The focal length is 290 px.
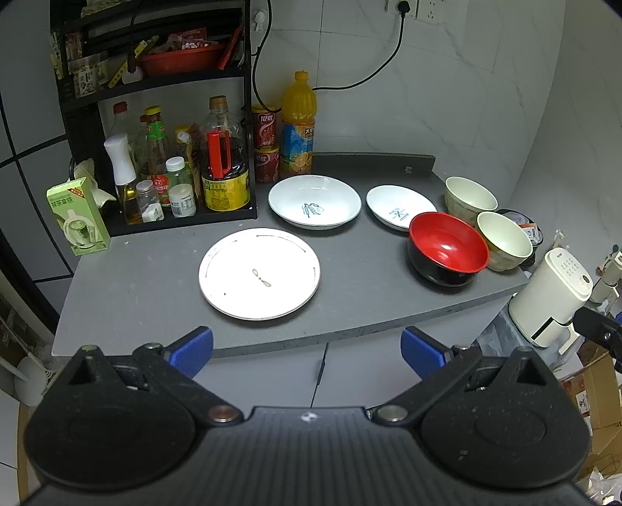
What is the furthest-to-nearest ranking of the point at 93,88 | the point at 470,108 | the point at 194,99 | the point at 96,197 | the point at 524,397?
the point at 470,108, the point at 194,99, the point at 96,197, the point at 93,88, the point at 524,397

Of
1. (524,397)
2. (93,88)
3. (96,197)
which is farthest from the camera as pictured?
(96,197)

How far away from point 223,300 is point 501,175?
44.63 inches

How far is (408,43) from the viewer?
0.558 metres

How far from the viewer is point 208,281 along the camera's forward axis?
44.2 centimetres

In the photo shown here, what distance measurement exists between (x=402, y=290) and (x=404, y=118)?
1.707ft

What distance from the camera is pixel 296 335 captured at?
0.411m

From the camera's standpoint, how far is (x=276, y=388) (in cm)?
55.6

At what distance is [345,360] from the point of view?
0.525 metres

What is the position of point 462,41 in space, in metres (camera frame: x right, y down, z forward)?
(0.432, -0.611, 0.556)

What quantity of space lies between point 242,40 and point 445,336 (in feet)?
2.356

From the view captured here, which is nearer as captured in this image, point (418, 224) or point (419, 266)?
point (419, 266)

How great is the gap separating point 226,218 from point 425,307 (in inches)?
16.60

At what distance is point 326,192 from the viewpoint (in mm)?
655

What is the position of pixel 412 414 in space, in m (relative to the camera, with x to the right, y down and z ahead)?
(0.025, 0.037, 0.059)

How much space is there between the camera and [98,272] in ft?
1.498

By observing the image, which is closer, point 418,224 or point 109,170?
point 418,224

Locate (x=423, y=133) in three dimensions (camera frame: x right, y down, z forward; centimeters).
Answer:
(34.6, -37.5, 76.5)

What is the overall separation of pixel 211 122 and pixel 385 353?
55.3 cm

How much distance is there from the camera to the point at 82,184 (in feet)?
1.308

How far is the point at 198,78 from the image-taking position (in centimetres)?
39.3

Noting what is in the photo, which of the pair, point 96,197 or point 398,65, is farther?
point 398,65

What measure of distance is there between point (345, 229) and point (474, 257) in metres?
0.272
